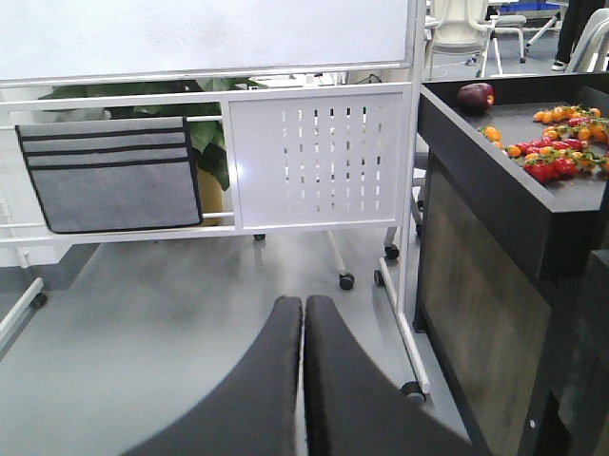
Tell me the distance from the viewpoint to the spot at [517, 135]. (in meters) Return JSON. Answer: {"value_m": 1.02}
what depth is the spot at [195, 187] at
(in meters) Return JSON. Answer: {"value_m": 1.22}
does the spot at [201, 60] sit further than 0.4 m away from the lens
Return JSON. Answer: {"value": true}
What's the distance to the spot at [58, 71] from the camera position in meters? Return JSON. Answer: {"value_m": 1.08}
Please identify which of the spot at [67, 427] and the spot at [389, 236] is nearest the camera. Return JSON. Answer: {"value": "spot at [67, 427]"}
the depth at the spot at [145, 332] in meters? Return JSON. Answer: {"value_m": 1.55}
Work out how far the spot at [145, 332] is from the spot at [517, 135]. (in meters) Return JSON. Answer: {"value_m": 1.24}
Estimate, in the real 3D scene, the distance from the spot at [58, 71] to the spot at [195, 187]. (in meters) Return JSON. Answer: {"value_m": 0.40}
